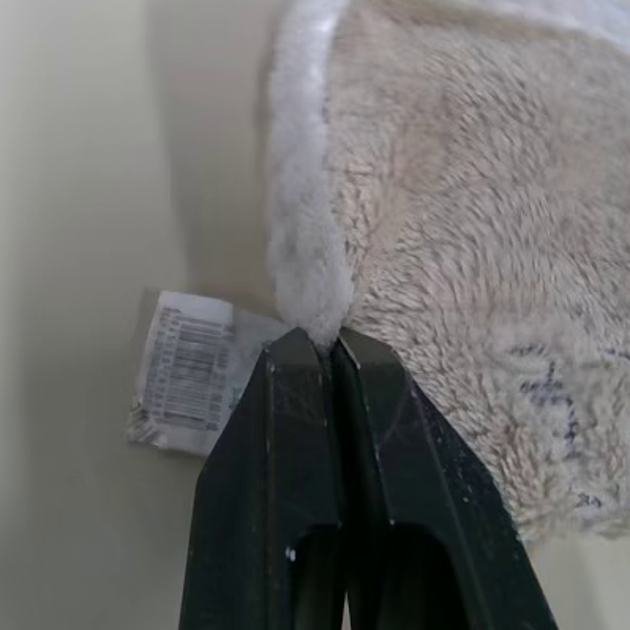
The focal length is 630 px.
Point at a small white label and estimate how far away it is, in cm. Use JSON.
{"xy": [187, 368], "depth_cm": 10.1}
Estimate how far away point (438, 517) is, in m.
0.061
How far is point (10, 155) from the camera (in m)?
0.108
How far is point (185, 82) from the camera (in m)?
0.116
